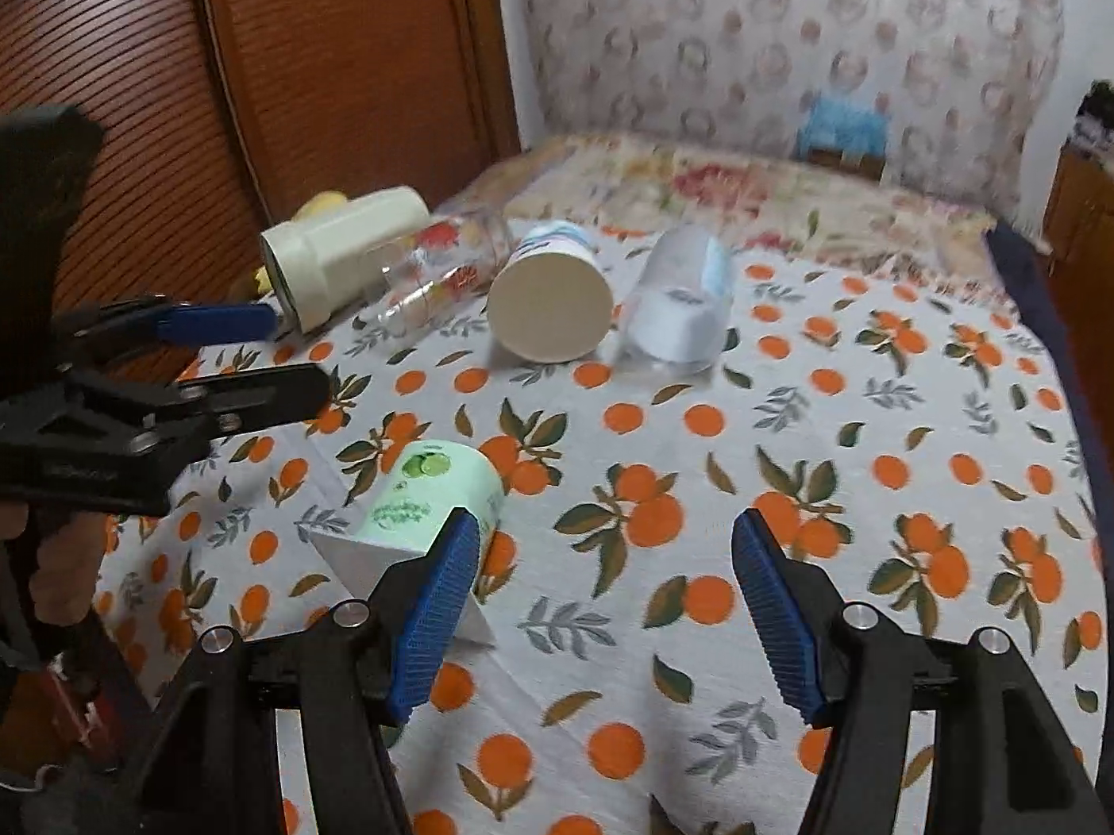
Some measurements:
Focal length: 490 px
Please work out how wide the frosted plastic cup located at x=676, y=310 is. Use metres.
I'd put it at 0.051 m.
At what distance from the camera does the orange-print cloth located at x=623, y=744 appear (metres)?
About 0.143 m from the camera.
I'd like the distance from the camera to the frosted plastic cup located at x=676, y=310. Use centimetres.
Roughly 25.6 cm from the viewpoint.
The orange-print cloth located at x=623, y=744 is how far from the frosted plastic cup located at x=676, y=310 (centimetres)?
Around 20.6 cm.
